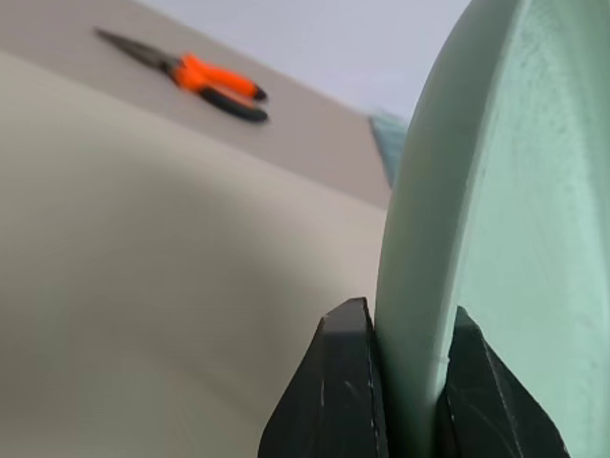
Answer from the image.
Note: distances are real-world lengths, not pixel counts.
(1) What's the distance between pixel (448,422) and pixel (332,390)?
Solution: roughly 1.4 cm
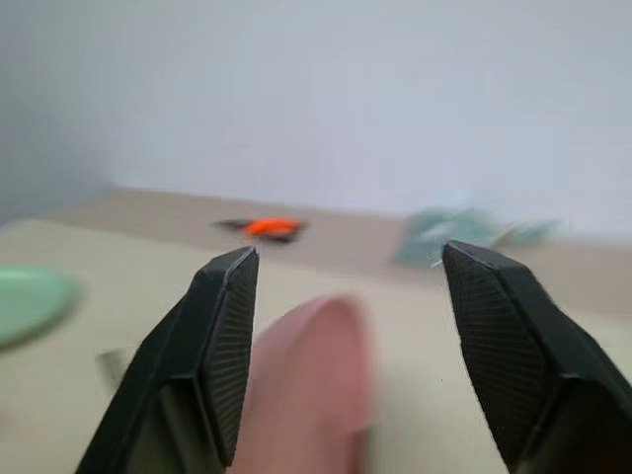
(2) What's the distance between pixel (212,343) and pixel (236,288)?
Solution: roughly 1.6 cm
